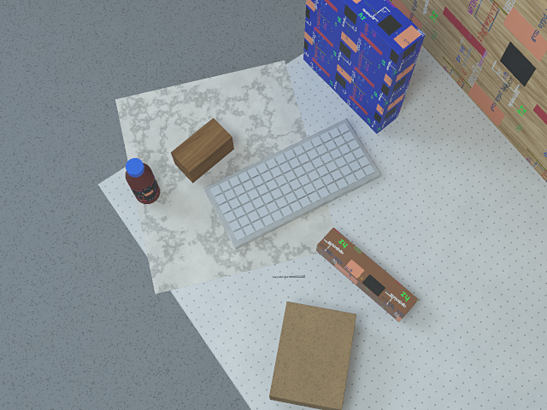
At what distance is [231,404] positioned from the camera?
6.258 feet

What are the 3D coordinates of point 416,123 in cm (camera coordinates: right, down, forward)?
(27.2, -15.5, 139.1)

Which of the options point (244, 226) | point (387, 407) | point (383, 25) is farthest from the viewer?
point (244, 226)

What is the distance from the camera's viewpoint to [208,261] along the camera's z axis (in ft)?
4.29

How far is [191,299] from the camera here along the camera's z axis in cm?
128.4

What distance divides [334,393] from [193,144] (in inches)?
19.68

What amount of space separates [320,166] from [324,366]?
37.4cm

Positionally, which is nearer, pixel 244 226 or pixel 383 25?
pixel 383 25

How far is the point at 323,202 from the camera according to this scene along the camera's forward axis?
132.6cm

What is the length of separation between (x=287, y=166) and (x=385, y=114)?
0.20 metres

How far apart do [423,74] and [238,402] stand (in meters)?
0.98

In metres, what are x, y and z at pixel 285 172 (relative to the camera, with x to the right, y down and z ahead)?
(0.021, -0.059, 1.346)

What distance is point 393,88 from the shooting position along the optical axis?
1230 mm

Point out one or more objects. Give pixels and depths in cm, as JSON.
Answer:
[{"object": "box", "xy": [363, 54], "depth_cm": 121.1}]

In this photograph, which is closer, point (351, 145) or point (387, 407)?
point (387, 407)

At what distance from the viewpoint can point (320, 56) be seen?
4.475 ft

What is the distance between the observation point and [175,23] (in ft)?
7.53

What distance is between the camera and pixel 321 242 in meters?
1.27
